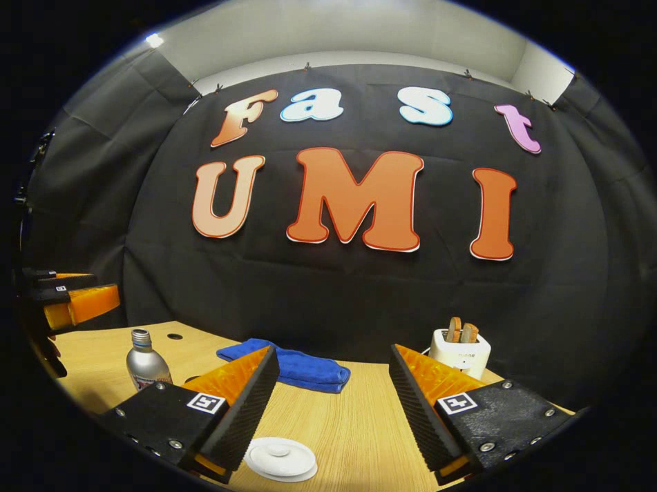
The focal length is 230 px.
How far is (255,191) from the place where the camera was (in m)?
0.667

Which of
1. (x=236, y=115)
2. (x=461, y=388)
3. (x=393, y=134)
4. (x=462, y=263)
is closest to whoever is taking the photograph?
(x=461, y=388)

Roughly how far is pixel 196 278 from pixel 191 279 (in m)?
0.033

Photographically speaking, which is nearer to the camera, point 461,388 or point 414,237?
point 461,388

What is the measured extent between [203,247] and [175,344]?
1.287 feet

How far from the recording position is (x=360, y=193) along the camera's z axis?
594mm

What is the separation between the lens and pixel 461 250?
51.4 cm

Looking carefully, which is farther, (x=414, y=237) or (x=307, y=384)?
(x=414, y=237)

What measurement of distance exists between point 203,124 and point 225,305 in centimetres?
95.2

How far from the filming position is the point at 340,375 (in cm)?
47.0

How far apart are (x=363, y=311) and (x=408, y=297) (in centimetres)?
13.3

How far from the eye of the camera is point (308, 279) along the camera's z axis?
0.626 meters

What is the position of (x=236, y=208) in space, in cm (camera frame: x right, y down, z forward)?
(-30.3, -14.1, 67.9)

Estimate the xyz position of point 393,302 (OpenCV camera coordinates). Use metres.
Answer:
(0.179, 0.177, 0.574)

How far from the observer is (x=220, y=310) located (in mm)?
666

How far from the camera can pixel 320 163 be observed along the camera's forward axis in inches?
24.75

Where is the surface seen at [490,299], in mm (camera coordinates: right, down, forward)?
(454, 165, 482)

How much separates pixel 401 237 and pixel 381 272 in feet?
0.388

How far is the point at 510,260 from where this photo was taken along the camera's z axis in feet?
1.512

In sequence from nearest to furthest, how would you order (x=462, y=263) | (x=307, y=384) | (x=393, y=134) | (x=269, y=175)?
(x=307, y=384) → (x=462, y=263) → (x=393, y=134) → (x=269, y=175)

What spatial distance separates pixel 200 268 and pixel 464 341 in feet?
2.761

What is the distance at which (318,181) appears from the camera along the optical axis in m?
0.627
